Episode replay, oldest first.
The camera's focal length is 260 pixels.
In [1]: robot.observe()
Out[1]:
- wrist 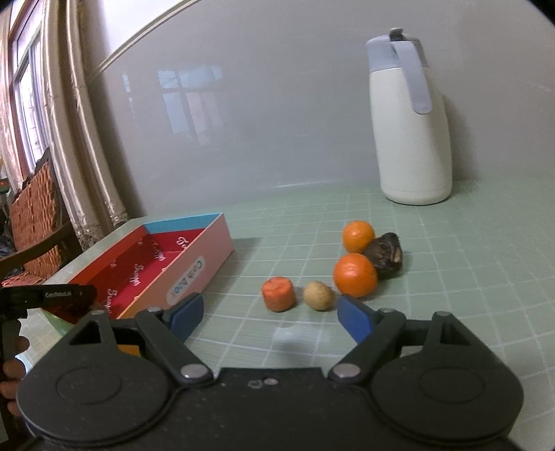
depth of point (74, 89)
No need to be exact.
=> about 54 cm
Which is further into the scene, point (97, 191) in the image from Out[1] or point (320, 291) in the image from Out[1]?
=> point (97, 191) in the image from Out[1]
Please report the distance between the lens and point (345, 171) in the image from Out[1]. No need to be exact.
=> about 50 cm
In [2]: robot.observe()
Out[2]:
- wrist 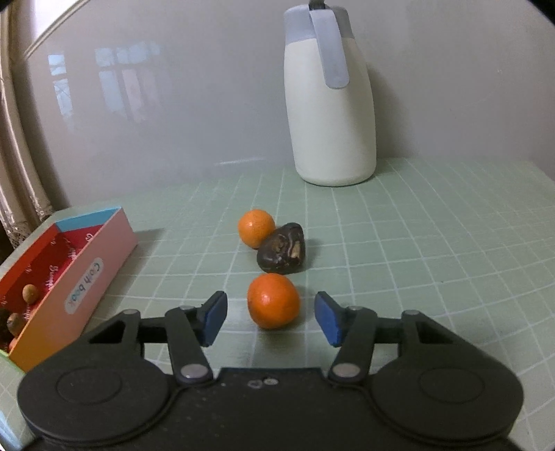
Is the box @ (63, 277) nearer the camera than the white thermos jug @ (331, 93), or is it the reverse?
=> the box
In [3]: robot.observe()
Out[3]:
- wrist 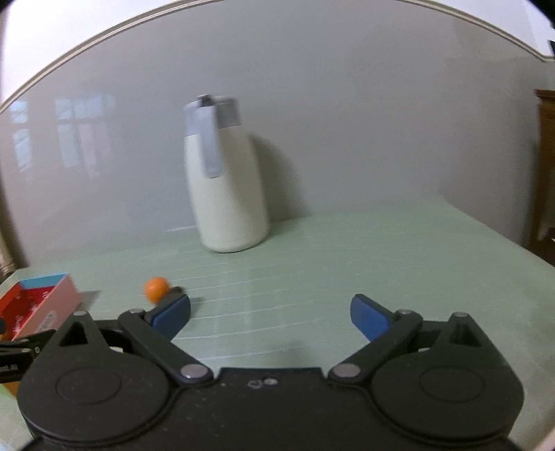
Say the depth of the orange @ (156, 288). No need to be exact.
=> about 31 cm
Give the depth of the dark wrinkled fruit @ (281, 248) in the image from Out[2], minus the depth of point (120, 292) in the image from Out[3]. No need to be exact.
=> -15 cm
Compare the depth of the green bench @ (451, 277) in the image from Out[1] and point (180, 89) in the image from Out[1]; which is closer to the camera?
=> the green bench @ (451, 277) in the image from Out[1]
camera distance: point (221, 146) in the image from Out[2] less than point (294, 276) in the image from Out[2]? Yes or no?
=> no
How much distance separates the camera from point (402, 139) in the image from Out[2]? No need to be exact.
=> about 41 cm
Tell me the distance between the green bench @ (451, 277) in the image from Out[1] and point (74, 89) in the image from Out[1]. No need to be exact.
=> about 101 cm
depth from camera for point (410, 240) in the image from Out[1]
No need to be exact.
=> about 28 cm
